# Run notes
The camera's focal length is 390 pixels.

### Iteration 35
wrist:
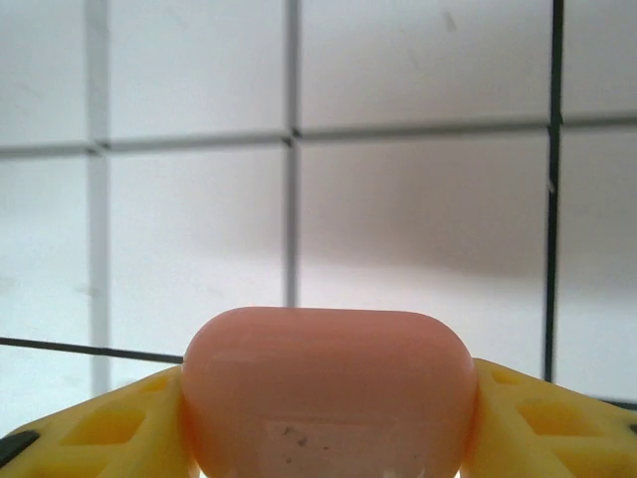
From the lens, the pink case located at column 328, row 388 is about 70 mm away.

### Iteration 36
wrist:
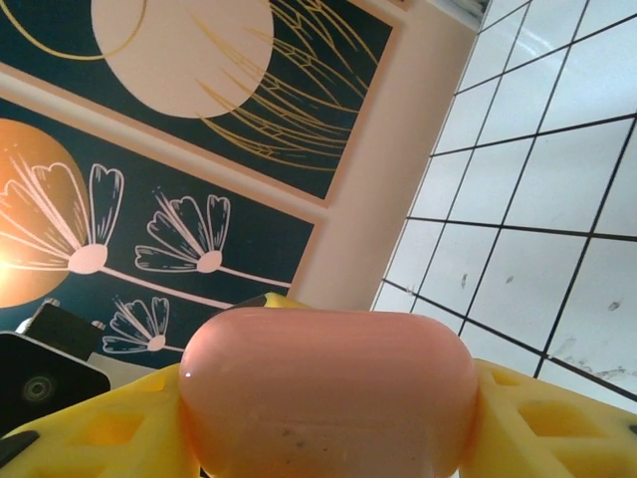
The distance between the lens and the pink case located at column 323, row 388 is 69 mm.
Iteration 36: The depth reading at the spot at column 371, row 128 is 651 mm.
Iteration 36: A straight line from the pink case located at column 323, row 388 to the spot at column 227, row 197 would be 566 mm long.

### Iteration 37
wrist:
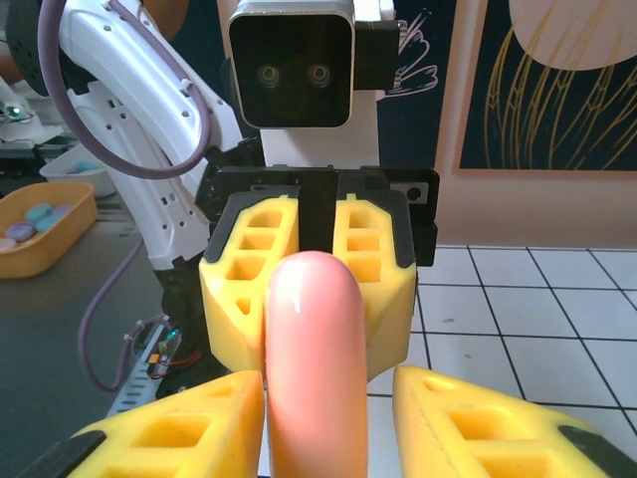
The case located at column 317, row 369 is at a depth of 77 mm.
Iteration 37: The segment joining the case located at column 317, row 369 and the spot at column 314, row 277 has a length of 18 mm.
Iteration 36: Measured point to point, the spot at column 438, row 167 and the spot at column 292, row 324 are 533 mm apart.
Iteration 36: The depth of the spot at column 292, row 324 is 77 mm.
